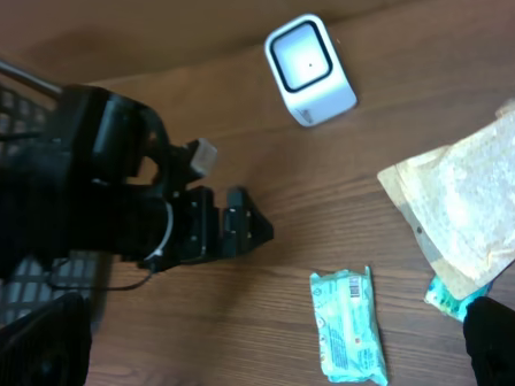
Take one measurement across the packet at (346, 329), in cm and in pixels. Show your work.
True size ≈ 6.9 cm
Edge pixels: (318, 333), (377, 325)
Size in pixels = √((377 - 318)² + (333 - 325)²) = 60 px
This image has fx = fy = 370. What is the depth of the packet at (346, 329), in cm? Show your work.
Distance = focal length × true size / size in pixels = 370 × 6.9 / 60 = 42.5 cm
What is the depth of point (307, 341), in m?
0.471
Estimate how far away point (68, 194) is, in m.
0.254
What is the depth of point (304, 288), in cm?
49.2
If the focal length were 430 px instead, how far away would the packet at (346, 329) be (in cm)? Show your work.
Distance = focal length × true size / size in pixels = 430 × 6.9 / 60 = 49.5 cm
